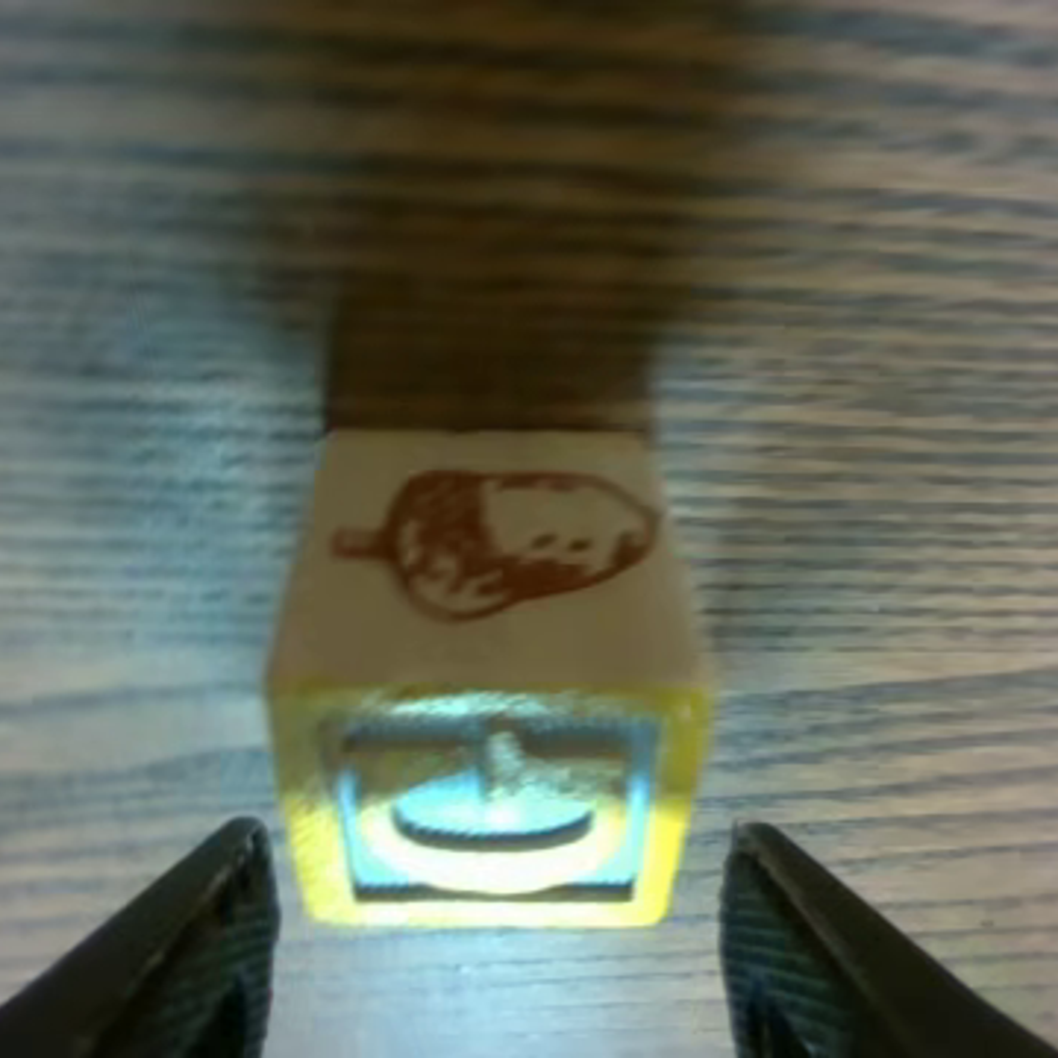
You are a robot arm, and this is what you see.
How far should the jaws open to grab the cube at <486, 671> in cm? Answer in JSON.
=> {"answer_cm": 3.2}
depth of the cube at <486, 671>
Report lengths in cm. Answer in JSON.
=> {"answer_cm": 7.0}
